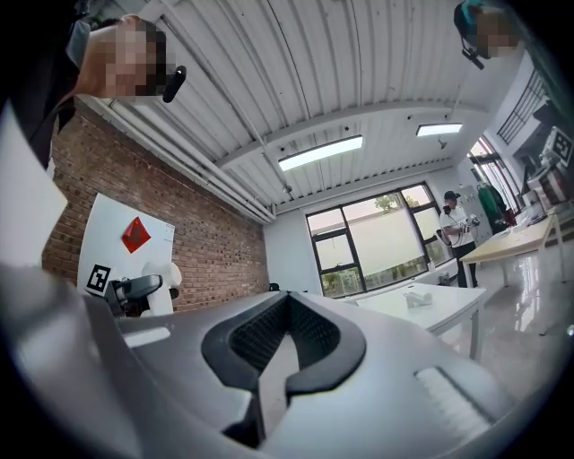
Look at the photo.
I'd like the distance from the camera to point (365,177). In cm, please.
270.2

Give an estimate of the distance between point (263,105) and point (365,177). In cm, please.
251.0

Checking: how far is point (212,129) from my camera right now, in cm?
130.0

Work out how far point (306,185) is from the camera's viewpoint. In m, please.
2.739

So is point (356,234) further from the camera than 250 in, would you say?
no

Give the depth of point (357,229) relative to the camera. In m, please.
2.881

